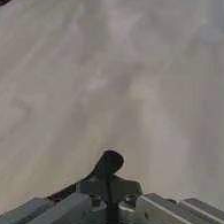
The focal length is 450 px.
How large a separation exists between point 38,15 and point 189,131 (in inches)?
25.84

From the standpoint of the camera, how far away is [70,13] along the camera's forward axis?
35.68 inches

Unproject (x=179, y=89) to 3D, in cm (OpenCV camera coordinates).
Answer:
(7.0, -2.4, 47.4)

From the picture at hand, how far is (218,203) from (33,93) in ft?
1.147

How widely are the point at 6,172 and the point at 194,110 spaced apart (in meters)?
0.201

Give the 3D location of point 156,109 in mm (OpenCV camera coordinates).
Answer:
(45, -3, 464)

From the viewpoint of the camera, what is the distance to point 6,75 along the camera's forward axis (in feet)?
2.377

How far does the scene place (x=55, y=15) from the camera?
0.936 m

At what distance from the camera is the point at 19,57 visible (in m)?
0.777

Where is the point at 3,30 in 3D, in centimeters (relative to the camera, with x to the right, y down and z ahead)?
(-24.4, -18.4, 99.6)

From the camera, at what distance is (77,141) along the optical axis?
467 millimetres

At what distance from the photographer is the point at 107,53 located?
635mm

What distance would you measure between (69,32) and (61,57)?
11.6 centimetres

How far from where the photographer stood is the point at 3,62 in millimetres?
791

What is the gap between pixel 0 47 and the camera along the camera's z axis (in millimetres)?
877

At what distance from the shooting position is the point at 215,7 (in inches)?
23.94
